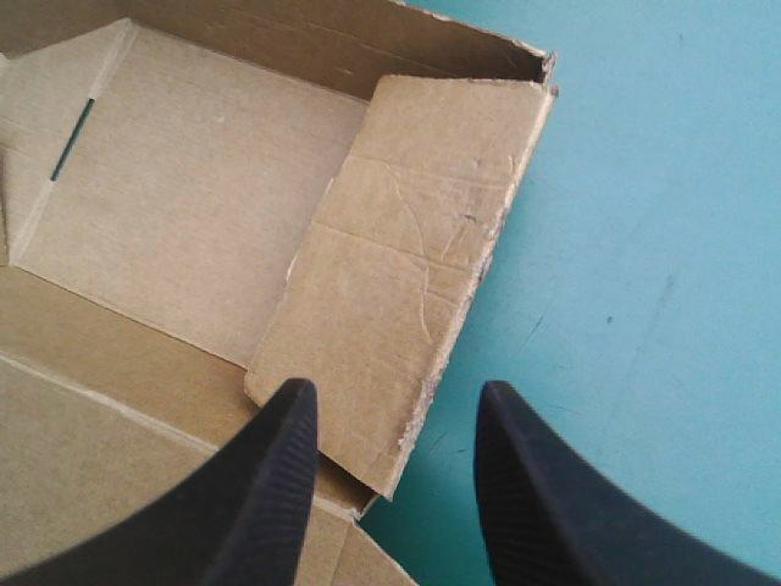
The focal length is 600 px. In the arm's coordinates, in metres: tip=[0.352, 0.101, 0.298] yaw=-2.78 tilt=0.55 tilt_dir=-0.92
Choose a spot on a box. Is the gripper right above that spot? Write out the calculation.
Box: pixel (259, 192)
Spot straight below the gripper: (434, 398)
Error right in the picture: about -0.117 m
Error up in the picture: about 0.112 m
Picture right, in the arm's axes = (cos(yaw), sin(yaw)) = (cos(-2.78), sin(-2.78)) = (-0.935, -0.354)
Picture up, in the arm's axes = (-sin(yaw), cos(yaw)) = (0.354, -0.935)
Move = error right * picture right + error up * picture up = -0.117 * (-0.935, -0.354) + 0.112 * (0.354, -0.935) = (0.149, -0.063) m
Target = tip + move = (0.352, 0.101) + (0.149, -0.063) = (0.501, 0.038) m
Distance to move = sqrt(0.149^2 + (-0.063)^2) = 0.162 m
Lined up (within 0.02 m)? 0.162 >= 0.02, so no
